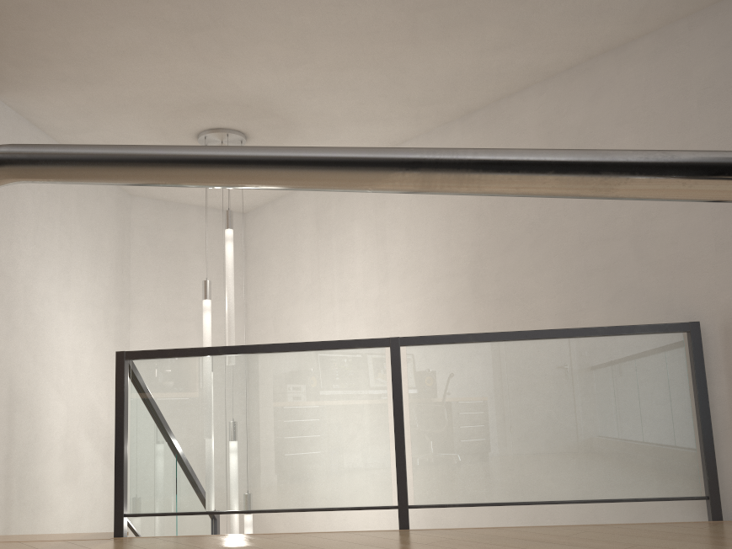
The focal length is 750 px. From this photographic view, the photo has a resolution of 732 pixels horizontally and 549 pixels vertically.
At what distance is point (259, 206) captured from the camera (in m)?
7.49

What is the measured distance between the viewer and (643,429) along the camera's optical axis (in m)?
3.85

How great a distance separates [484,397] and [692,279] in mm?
1292

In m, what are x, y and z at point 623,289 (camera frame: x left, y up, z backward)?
(-1.49, -0.09, -4.34)

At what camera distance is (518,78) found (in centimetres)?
488

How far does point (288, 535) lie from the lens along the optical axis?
378 centimetres

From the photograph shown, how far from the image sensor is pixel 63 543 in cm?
382

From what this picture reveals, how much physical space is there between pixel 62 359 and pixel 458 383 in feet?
10.1

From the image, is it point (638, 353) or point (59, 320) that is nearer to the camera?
point (638, 353)

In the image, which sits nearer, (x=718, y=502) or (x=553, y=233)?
(x=718, y=502)

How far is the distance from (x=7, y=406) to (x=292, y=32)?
2.90 m

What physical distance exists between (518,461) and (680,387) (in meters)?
0.92

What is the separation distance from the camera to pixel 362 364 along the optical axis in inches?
159

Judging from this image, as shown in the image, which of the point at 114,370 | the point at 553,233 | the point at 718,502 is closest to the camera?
the point at 718,502

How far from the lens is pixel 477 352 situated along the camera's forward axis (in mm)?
3997

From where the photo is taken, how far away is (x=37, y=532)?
4.90 metres

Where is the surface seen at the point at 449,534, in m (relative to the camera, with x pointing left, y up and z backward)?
(-0.41, -1.27, -3.64)

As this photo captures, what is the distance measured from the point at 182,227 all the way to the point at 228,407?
11.6 feet

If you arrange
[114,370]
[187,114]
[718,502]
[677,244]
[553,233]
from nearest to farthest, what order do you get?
1. [718,502]
2. [677,244]
3. [553,233]
4. [187,114]
5. [114,370]

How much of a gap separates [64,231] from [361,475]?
3.10 meters

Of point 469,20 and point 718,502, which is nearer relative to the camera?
point 718,502

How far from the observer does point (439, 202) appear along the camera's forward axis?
5.56 m

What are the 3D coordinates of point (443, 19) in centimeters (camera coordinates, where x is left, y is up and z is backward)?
(-42, 139, -411)
